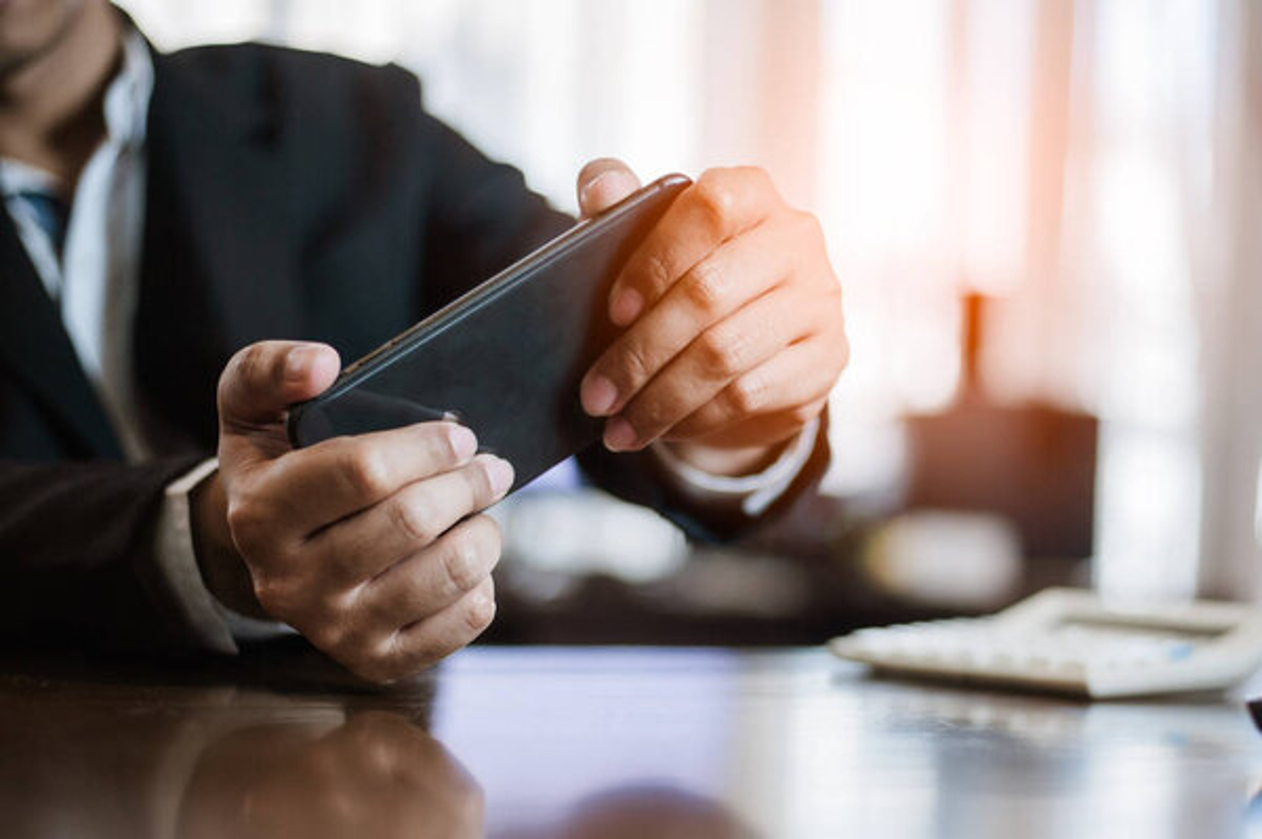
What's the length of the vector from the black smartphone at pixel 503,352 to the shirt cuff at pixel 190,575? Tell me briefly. Best guess: 16.0 centimeters.
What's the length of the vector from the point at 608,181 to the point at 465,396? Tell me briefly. Best guess: 11.6 centimeters.
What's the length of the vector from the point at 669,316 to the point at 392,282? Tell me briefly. Best guess: 40.0 centimeters.
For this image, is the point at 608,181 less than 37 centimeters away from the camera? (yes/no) no
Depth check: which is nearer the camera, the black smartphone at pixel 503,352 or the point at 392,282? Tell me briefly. The black smartphone at pixel 503,352, I think.
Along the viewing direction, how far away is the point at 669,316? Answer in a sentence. That's 59.9 centimeters.
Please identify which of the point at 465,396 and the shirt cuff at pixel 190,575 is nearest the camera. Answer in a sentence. It's the point at 465,396.
